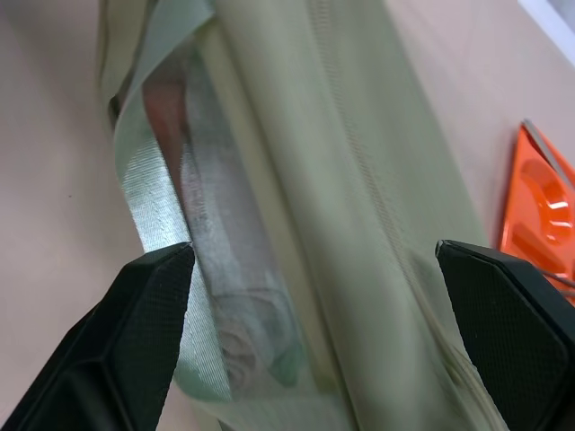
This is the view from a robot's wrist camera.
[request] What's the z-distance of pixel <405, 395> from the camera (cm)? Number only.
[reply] 8.4
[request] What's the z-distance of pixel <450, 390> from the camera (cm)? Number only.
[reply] 8.8
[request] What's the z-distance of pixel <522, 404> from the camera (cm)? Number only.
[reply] 6.8
